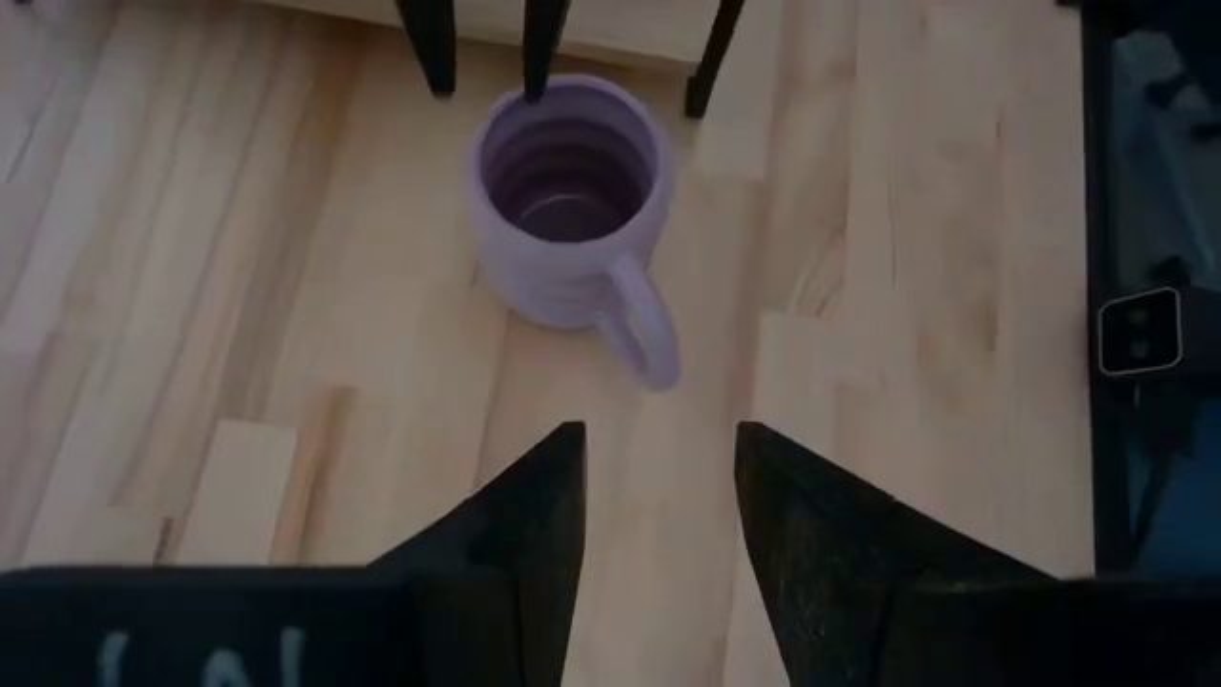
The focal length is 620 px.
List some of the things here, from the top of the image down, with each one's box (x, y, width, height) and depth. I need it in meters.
1. purple mug: [469, 74, 212, 315], 0.309 m
2. wooden board: [176, 420, 122, 145], 0.305 m

